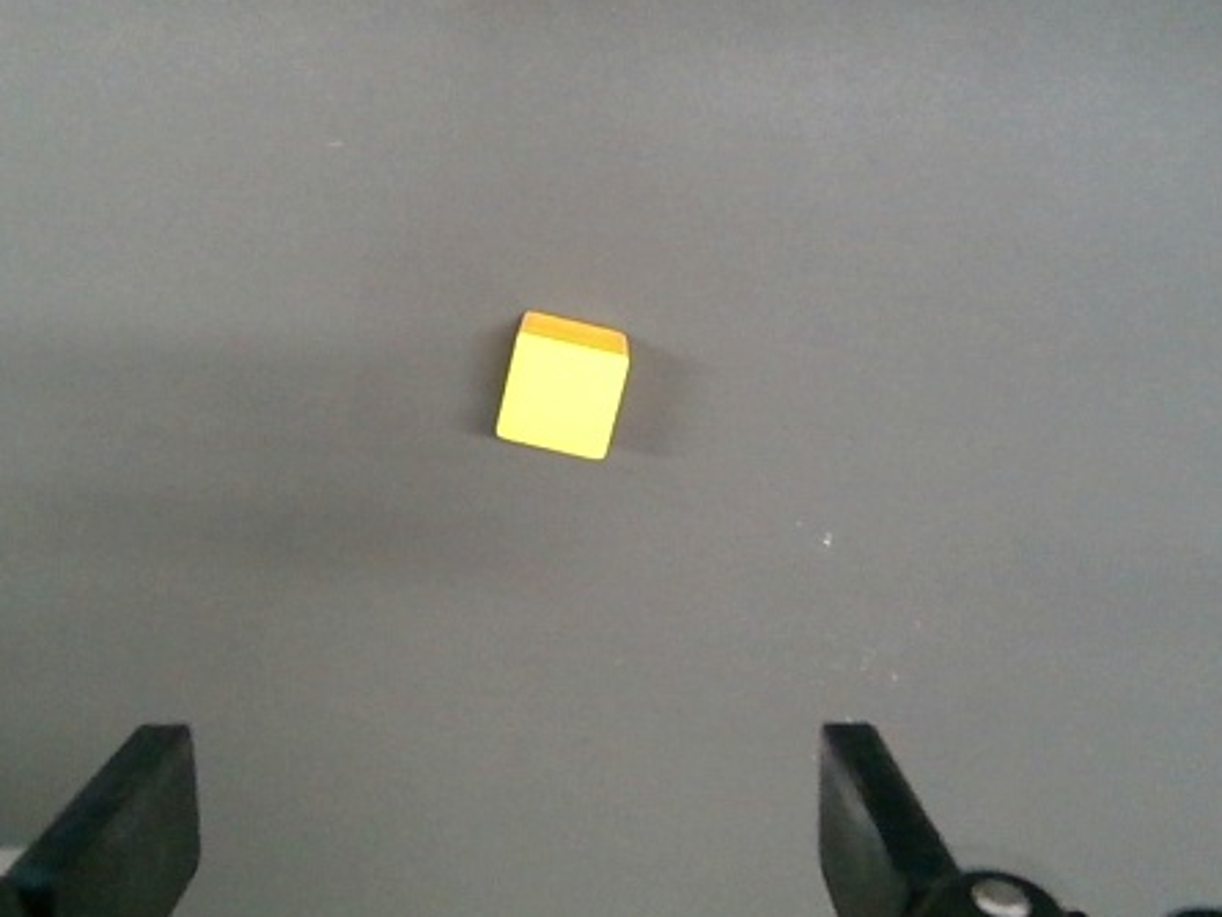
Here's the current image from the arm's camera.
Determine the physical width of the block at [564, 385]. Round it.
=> Around 5 cm
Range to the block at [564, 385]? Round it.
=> Around 47 cm
